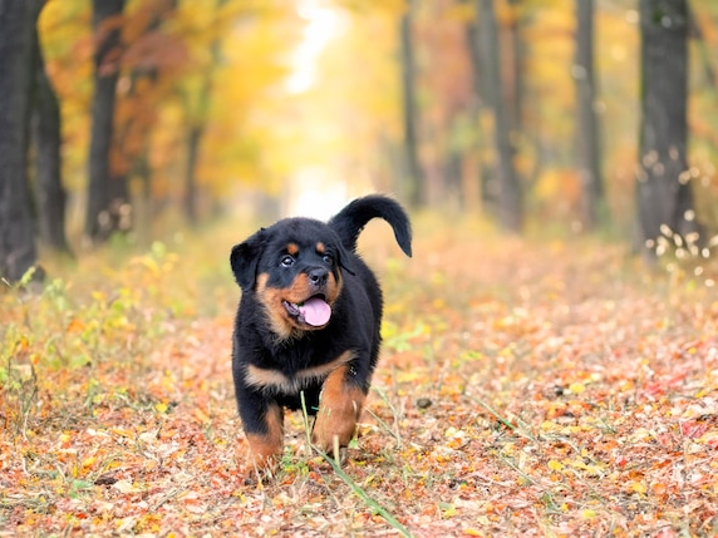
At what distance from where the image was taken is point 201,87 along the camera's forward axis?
23981mm

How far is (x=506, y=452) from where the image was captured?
217 inches

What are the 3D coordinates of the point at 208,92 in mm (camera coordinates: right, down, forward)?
(-3834, -4524, 24261)

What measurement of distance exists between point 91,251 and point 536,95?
19.0 meters

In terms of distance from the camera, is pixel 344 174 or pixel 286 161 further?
pixel 344 174

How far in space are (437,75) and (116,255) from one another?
18268 mm

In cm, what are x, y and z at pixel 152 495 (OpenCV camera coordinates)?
(-111, 122, 512)

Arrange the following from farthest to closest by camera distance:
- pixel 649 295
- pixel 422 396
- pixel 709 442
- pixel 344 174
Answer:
pixel 344 174 > pixel 649 295 > pixel 422 396 > pixel 709 442

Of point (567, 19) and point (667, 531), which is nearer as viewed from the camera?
point (667, 531)

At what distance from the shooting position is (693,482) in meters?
4.78

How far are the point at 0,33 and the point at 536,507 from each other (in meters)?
7.20

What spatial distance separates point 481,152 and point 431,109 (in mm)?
9290

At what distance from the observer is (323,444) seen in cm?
514

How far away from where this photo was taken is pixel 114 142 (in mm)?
17706

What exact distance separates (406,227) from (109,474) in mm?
2289

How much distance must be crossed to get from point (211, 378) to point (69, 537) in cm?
335

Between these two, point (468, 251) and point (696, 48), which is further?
point (696, 48)

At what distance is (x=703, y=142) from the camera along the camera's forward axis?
20.1 metres

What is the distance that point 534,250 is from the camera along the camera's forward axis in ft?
53.2

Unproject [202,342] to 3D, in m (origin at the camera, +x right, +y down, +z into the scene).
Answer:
(-1.49, 0.71, 9.04)

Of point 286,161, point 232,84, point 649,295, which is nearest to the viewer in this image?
point 649,295

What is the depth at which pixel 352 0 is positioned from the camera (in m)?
16.8

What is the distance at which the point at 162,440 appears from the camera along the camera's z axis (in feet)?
19.8
